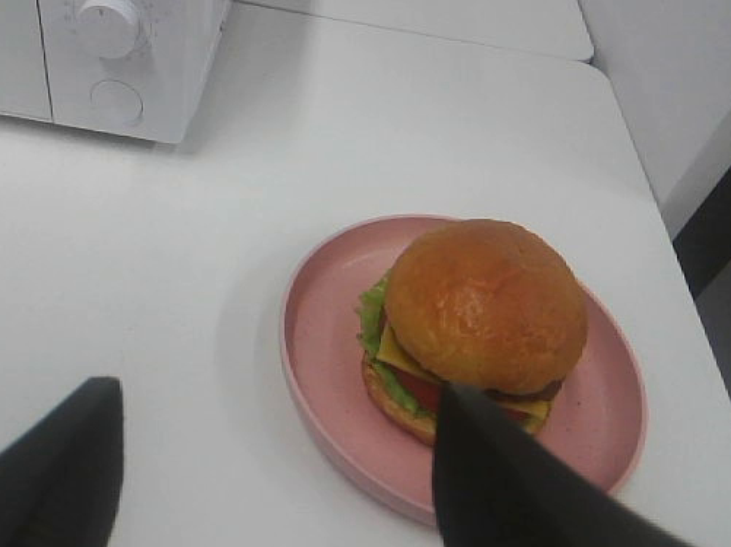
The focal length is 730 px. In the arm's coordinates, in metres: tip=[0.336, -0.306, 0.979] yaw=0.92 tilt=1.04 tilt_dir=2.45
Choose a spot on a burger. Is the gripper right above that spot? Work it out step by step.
Burger: at (483, 304)
Spot straight below the gripper: below the image
Error right in the image ≈ 0.103 m
Error up in the image ≈ 0.129 m
Image right, in the arm's axes = (cos(yaw), sin(yaw)) = (cos(0.92), sin(0.92)) = (0.606, 0.796)
Image up, in the arm's axes = (-sin(yaw), cos(yaw)) = (-0.796, 0.606)
Move = error right × image right + error up × image up = 0.103 × (0.606, 0.796) + 0.129 × (-0.796, 0.606) = (-0.040, 0.160) m
New position = tip + move = (0.336, -0.306) + (-0.040, 0.160) = (0.296, -0.146) m
Length of the move = √((-0.040)² + 0.160²) = 0.165 m
Lined up (within 0.02 m)? 0.165 ≥ 0.02, so no
